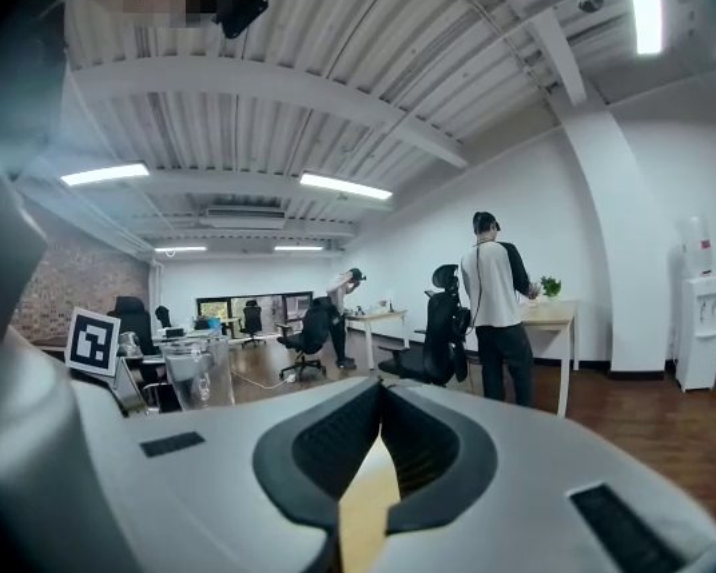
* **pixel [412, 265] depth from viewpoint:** 3.53m.
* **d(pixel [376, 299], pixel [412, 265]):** 1.42m.
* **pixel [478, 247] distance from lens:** 1.20m.
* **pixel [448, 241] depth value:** 2.79m.
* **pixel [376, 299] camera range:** 4.64m.
